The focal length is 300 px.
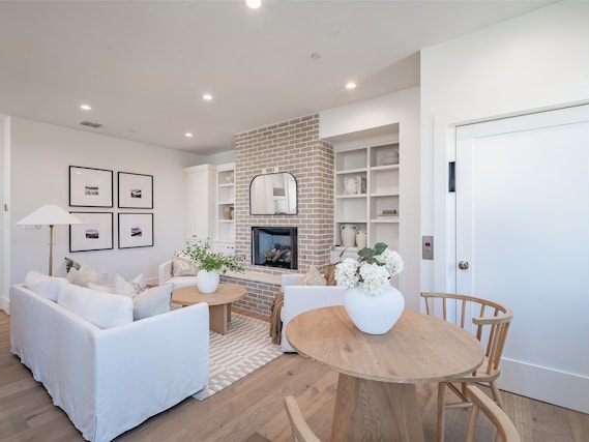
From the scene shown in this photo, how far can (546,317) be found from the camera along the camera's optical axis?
215 cm

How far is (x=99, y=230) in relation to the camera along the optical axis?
4629mm

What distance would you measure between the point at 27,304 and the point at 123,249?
2.69 meters

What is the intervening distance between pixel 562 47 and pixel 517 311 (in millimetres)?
1804

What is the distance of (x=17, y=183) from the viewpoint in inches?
150

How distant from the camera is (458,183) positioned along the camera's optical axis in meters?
2.42

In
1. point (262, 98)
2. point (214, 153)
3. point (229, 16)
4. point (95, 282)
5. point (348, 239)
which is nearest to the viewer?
point (229, 16)

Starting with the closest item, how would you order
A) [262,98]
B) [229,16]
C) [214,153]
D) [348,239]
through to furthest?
[229,16] < [262,98] < [348,239] < [214,153]

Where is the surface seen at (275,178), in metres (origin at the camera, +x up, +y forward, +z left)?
(0.61, 4.30, 0.28)

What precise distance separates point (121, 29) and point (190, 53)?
510 mm

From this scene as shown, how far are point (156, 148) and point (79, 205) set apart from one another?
5.48ft

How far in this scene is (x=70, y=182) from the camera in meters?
4.30

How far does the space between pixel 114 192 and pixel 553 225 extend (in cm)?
548

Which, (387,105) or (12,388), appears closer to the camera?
(12,388)

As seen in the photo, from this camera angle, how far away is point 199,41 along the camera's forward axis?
228 cm

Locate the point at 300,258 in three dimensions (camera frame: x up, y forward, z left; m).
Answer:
(-0.51, 4.06, -0.08)

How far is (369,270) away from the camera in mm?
1364

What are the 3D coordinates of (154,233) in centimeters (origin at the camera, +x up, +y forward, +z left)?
(-23, 538, 258)

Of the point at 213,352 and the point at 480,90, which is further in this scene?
the point at 213,352

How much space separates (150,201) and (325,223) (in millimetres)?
3292

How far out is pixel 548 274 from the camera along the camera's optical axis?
7.01 ft

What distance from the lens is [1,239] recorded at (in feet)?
12.9

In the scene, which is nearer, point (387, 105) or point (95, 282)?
point (95, 282)
